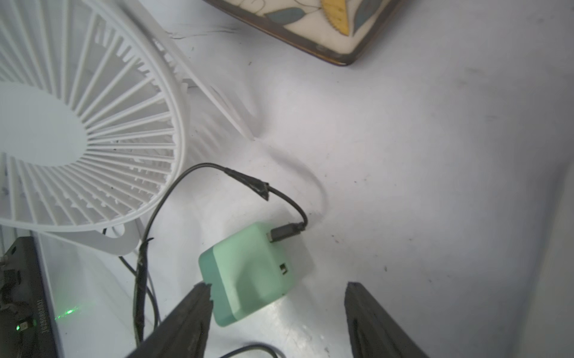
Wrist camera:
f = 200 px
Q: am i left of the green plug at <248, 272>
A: no
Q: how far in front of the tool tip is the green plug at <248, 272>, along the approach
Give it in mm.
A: 11 millimetres
